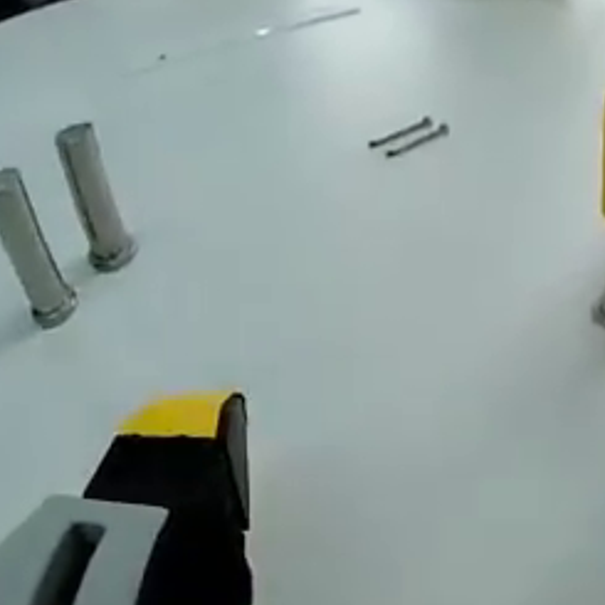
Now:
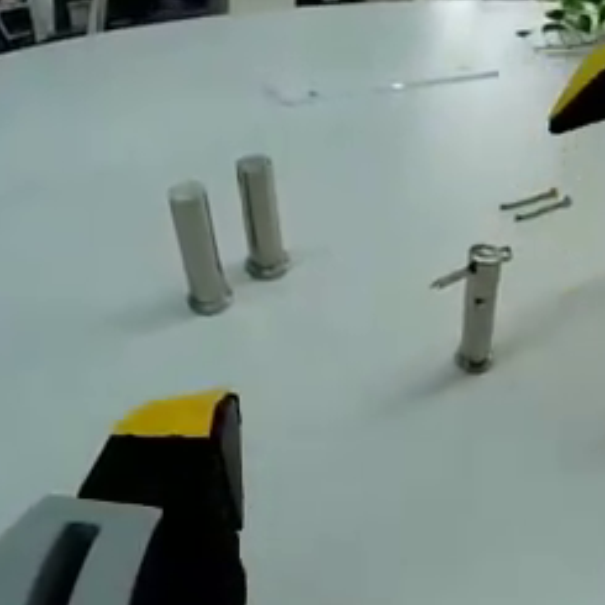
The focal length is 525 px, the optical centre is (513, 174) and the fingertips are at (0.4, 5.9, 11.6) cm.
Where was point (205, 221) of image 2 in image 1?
[25, 212]
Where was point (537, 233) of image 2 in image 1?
[412, 168]
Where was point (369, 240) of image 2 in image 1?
[223, 204]
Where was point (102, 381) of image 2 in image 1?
out of view
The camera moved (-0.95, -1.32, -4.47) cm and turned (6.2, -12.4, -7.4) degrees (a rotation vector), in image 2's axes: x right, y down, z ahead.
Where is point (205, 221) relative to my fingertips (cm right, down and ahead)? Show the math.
In image 1: (25, 212)
Lens distortion: too large to triangulate
Depth by eye ≈ 21.4 cm
Right of the camera ≈ -14.4 cm
Down from the camera ≈ 2.2 cm
Offset = (right, down, depth) − fingertips = (-14.4, 2.2, 21.4) − (0.4, 5.9, 11.6) = (-14.8, -3.7, 9.8) cm
Between the fingers? no
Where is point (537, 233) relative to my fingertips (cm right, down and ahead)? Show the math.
In image 1: (412, 168)
Lens distortion: small
Corrected for the turn = (412, 168) rotated by (-6.2, 12.4, 7.4) degrees = (524, 219)
Parallax in y = 219 − 233 = -14 px
Pixels from centre = 219 − 174 = 45 px
Depth = (focal length × move down − pixels from centre × move ahead) / parallax = (525 × (-1.32) − 45 × (-4.47)) / (-14) = (-693 − (-201.15)) / (-14) = -491.85 / (-14) = 35.1 cm
Right of the camera = (x − centre x) × depth / focal length = (537 − 513) × 35.1 / 525 = 1.6 cm
Down from the camera = (y − centre y) × depth / focal length = (233 − 174) × 35.1 / 525 = 3.9 cm
Offset = (right, down, depth) − fingertips = (1.6, 3.9, 35.1) − (0.4, 5.9, 11.6) = (1.2, -2.0, 23.5) cm
Between the fingers? no
